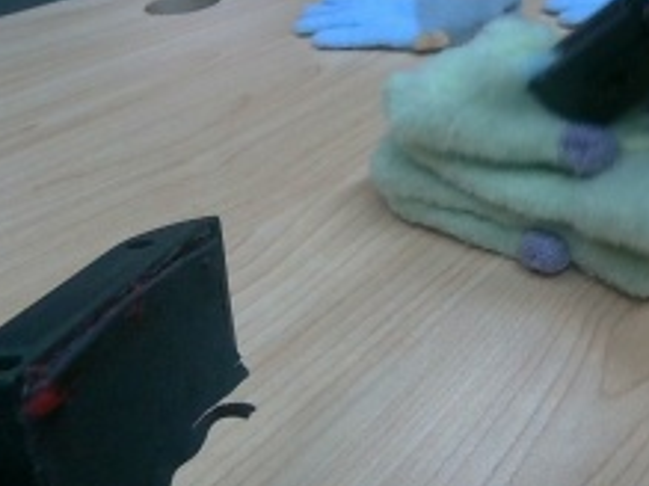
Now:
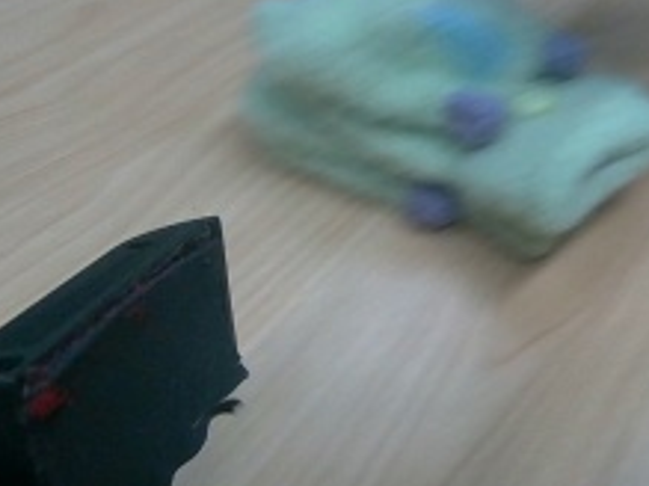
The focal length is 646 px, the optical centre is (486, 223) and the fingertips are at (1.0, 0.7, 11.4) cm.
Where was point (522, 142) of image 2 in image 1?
[631, 171]
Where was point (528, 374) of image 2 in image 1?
[647, 406]
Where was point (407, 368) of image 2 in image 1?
[525, 397]
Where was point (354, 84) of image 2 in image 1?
[472, 132]
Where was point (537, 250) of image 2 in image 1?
out of view
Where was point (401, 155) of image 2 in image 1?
[518, 195]
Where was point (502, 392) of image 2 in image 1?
[620, 422]
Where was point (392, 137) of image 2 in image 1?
[509, 180]
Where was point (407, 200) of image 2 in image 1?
[523, 245]
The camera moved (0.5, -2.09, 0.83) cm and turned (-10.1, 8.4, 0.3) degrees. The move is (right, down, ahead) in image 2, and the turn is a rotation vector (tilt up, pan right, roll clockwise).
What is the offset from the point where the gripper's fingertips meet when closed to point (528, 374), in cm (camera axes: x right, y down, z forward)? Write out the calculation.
Match in image 1: (647, 406)
Lens distortion: small
Corrected for the turn = (647, 406) rotated by (10.1, -8.4, -0.3) degrees = (546, 284)
Parallax in y = 284 − 374 = -90 px
Pixels from centre = 284 − 223 = 61 px
Depth = (focal length × move down − pixels from centre × move ahead) ÷ parallax = (646 × (-2.09) − 61 × 0.83) ÷ (-90) = (-1350.14 − 50.63) ÷ (-90) = -1400.77 ÷ (-90) = 15.6 cm
Right of the camera = (x − centre x) × depth ÷ focal length = (528 − 486) × 15.6 ÷ 646 = 1.0 cm
Down from the camera = (y − centre y) × depth ÷ focal length = (374 − 223) × 15.6 ÷ 646 = 3.6 cm
From the fingertips = (right, down, depth) − fingertips = (1.0, 3.6, 15.6) − (1.0, 0.7, 11.4) = (0.0, 2.9, 4.2) cm
Between the fingers? no
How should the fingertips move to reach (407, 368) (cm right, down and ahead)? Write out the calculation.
Match in image 1: (525, 397)
Lens distortion: small
Corrected for the turn = (525, 397) rotated by (10.1, -8.4, -0.3) degrees = (431, 279)
Parallax in y = 279 − 368 = -89 px
Pixels from centre = 279 − 223 = 56 px
Depth = (focal length × move down − pixels from centre × move ahead) ÷ parallax = (646 × (-2.09) − 56 × 0.83) ÷ (-89) = (-1350.14 − 46.48) ÷ (-89) = -1396.62 ÷ (-89) = 15.7 cm
Right of the camera = (x − centre x) × depth ÷ focal length = (407 − 486) × 15.7 ÷ 646 = -1.9 cm
Down from the camera = (y − centre y) × depth ÷ focal length = (368 − 223) × 15.7 ÷ 646 = 3.5 cm
From the fingertips = (right, down, depth) − fingertips = (-1.9, 3.5, 15.7) − (1.0, 0.7, 11.4) = (-2.9, 2.8, 4.3) cm
Between the fingers? no
